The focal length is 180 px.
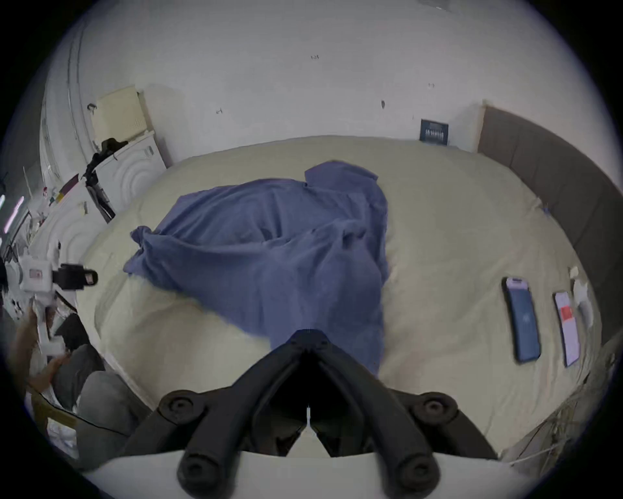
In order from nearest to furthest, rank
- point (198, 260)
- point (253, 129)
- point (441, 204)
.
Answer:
1. point (198, 260)
2. point (441, 204)
3. point (253, 129)

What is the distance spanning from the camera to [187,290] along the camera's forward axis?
256mm

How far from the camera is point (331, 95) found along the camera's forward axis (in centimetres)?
75.2

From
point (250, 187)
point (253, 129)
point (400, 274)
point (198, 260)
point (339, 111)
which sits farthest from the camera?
point (253, 129)

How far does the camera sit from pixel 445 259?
24.7 cm

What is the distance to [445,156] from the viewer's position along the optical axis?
22.85 inches

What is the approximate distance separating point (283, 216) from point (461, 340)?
35.2 cm

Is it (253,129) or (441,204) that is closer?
(441,204)

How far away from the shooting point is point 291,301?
217 millimetres

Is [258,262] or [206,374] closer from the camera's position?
[206,374]

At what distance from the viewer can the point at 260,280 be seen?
25.0cm

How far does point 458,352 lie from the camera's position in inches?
6.06

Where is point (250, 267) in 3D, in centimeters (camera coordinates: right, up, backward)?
(-9.3, -2.6, -26.7)

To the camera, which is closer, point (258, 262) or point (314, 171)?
point (258, 262)

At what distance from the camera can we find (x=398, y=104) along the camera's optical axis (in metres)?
0.710

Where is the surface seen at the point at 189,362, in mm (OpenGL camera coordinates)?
(-165, -152, -183)

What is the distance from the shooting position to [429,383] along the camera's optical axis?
0.141 m

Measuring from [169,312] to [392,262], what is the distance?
0.368m

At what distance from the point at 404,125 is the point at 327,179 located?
32.25 inches

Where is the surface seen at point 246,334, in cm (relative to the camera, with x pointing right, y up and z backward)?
(-8.3, -10.8, -21.0)

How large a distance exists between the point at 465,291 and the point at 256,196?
44.4 cm

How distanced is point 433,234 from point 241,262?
0.335 meters

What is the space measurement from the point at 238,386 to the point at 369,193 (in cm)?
38.9
